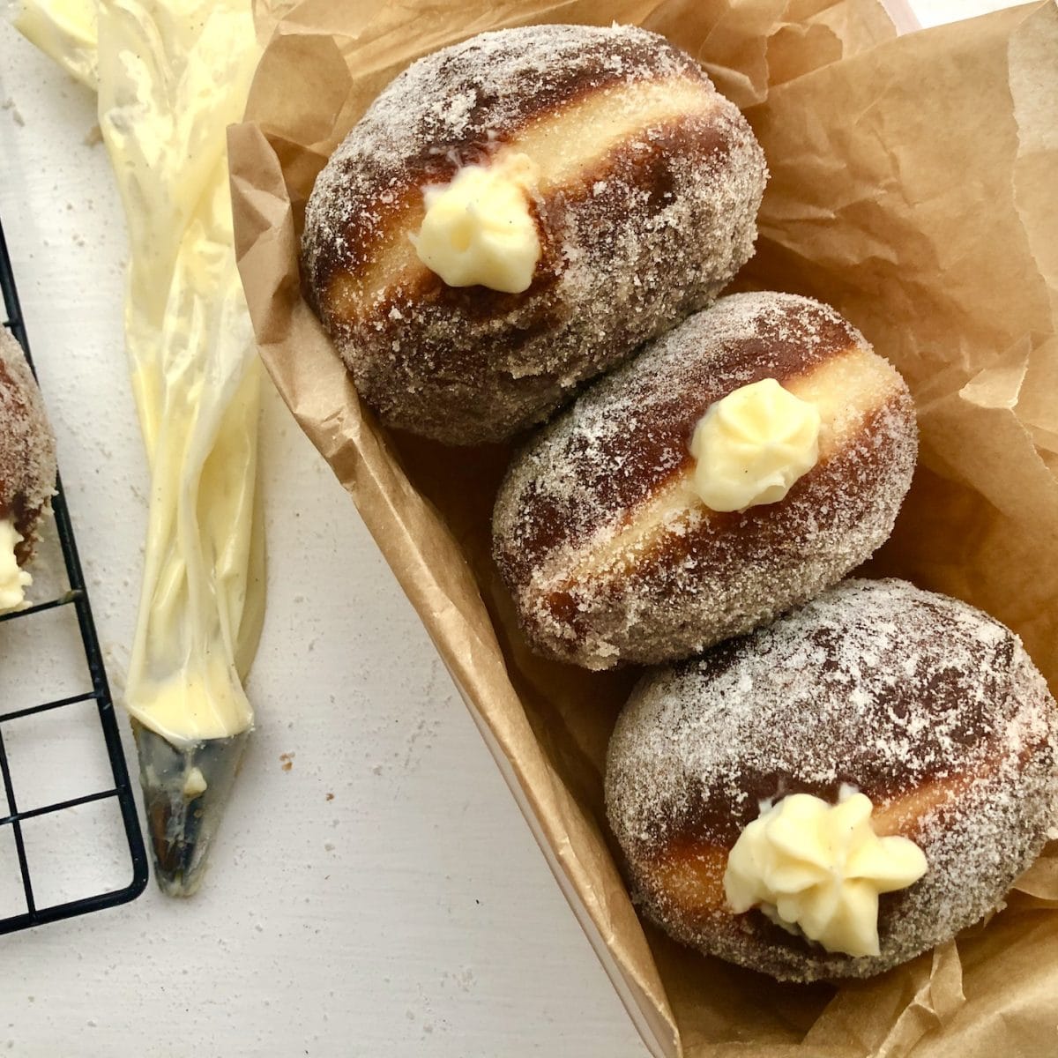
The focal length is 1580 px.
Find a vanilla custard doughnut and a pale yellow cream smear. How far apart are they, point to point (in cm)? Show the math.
Vanilla custard doughnut: at (569, 206), depth ≈ 29.2 cm
Pale yellow cream smear: at (821, 869), depth ≈ 28.1 cm
Offset across the image ≈ 12.8 cm
Depth offset = 29.2 − 28.1 = 1.1 cm
Straight-line distance = √(offset across the image² + depth offset²) = √(12.8² + 1.1²) = 12.8 cm
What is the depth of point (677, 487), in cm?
29.7
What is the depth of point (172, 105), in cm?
37.3
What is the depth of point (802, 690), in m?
0.303
